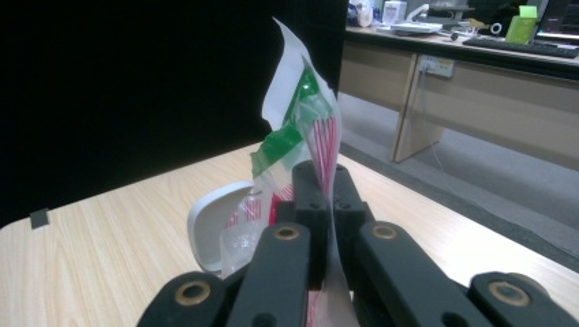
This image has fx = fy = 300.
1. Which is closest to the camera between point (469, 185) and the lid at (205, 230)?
lid at (205, 230)
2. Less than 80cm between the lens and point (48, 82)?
Yes
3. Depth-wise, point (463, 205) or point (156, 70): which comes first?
point (156, 70)
